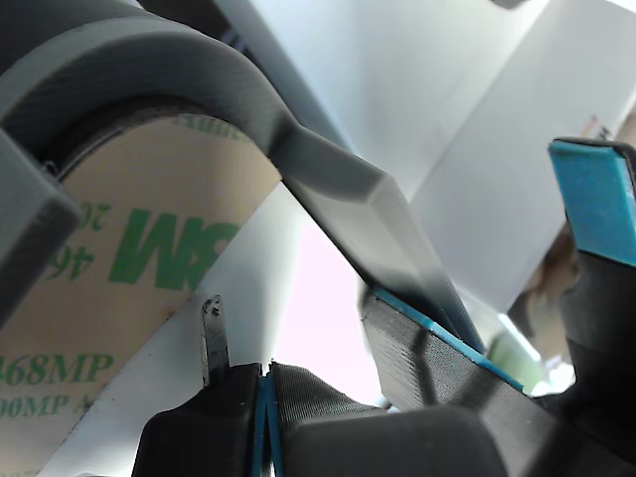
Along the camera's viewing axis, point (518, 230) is 308 mm out.
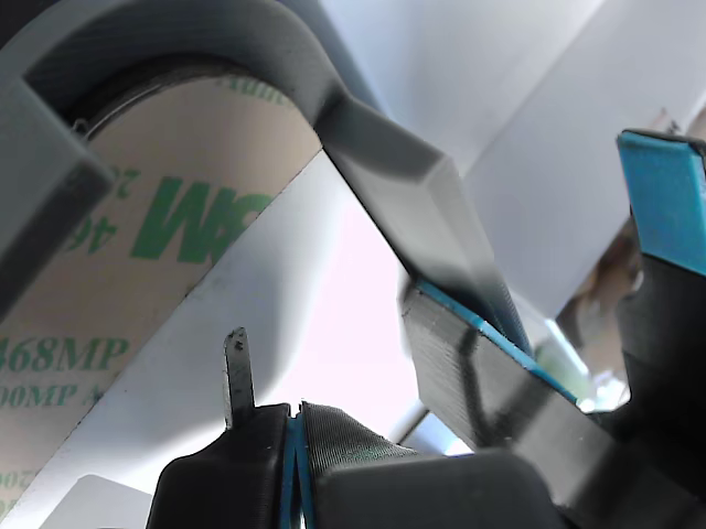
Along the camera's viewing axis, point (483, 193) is 331 mm out.
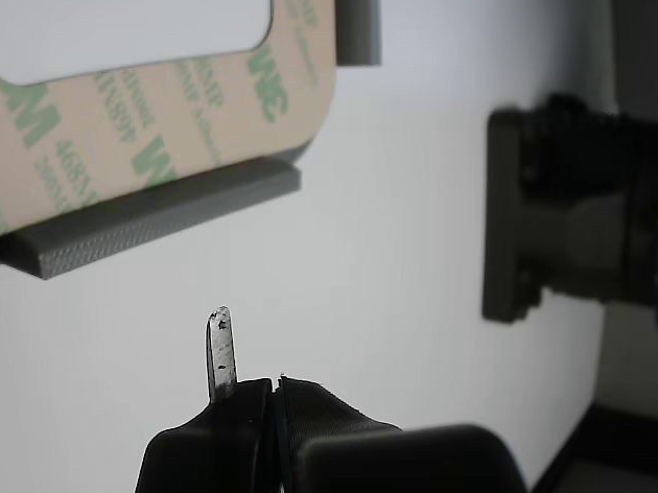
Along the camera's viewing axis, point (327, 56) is 238 mm out.
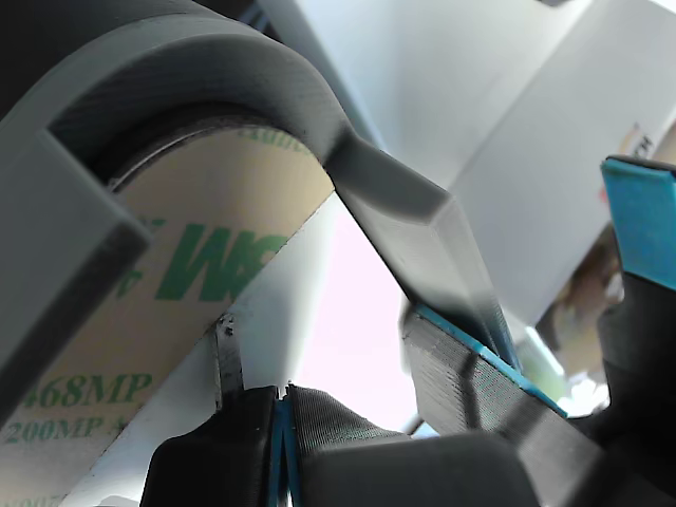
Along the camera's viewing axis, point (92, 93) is 78 mm out.
